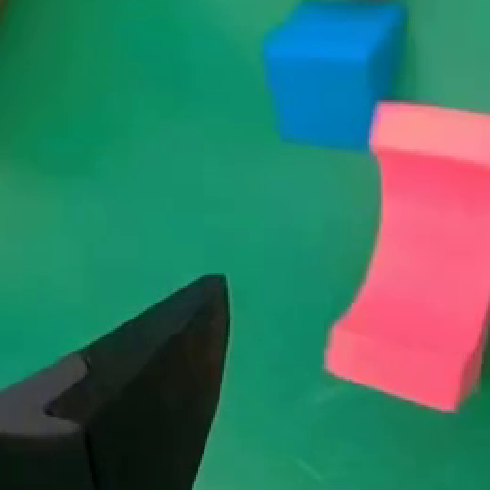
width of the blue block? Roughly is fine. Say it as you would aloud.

thirty-four millimetres

